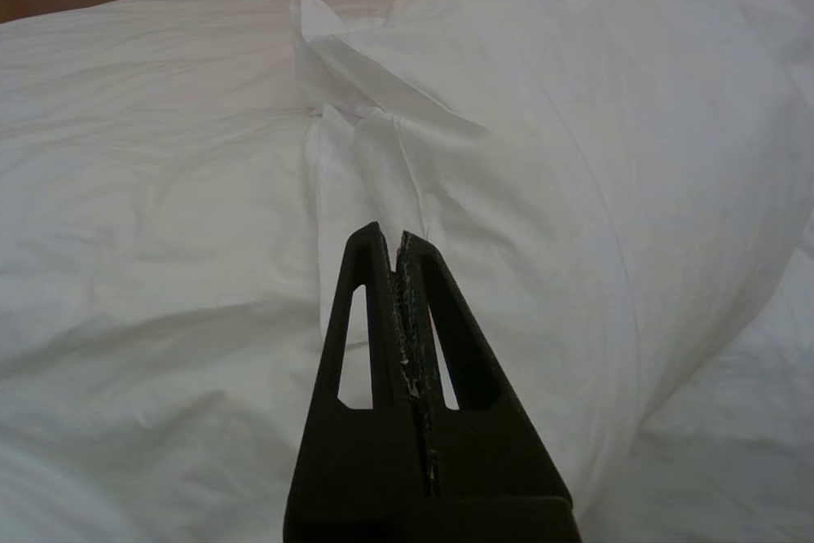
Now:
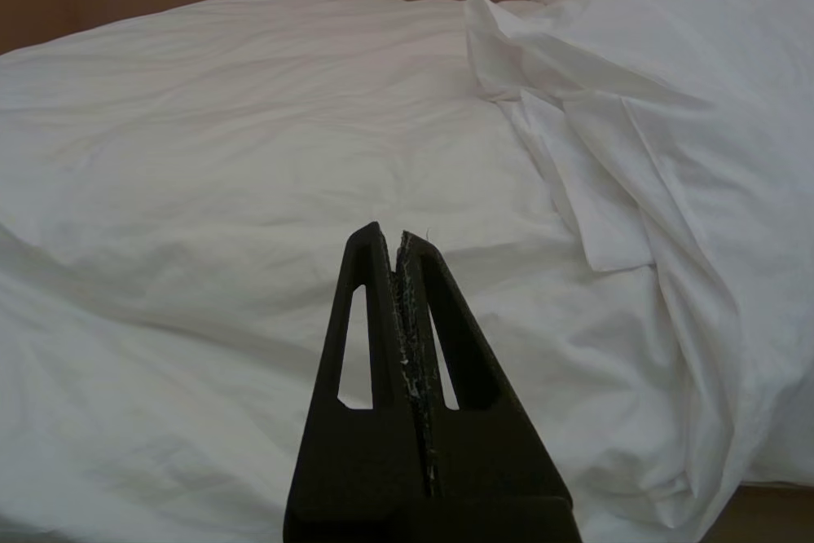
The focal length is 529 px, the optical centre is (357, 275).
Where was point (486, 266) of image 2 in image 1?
[217, 333]
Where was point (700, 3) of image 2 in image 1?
[527, 0]
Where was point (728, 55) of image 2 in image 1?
[535, 65]
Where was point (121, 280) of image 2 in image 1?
out of view
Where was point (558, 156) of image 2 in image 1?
[331, 189]
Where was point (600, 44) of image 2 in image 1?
[390, 51]
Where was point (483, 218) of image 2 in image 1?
[222, 271]
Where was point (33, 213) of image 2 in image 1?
out of view
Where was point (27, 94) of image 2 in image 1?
out of view
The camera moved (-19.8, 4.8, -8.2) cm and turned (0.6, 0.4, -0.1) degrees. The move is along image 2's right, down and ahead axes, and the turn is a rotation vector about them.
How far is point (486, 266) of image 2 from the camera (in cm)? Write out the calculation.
In image 1: (217, 333)
Lens distortion: small
With the camera's turn undone = (217, 333) rotated by (-0.6, -0.4, 0.1) degrees = (213, 338)
Shift in x = 213 - 486 = -273 px
Pixels from centre = 213 - 357 = -144 px
Depth = (focal length × move right - pixels from centre × move ahead) / shift = (529 × (-19.8) - (-144) × (-8.2)) / (-273) = (-10474.2 - 1180.8) / (-273) = -11655 / (-273) = 42.7 cm
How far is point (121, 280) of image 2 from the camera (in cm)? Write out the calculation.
In image 1: out of view, so can't triangulate
Estimated depth ≈ 45.1 cm
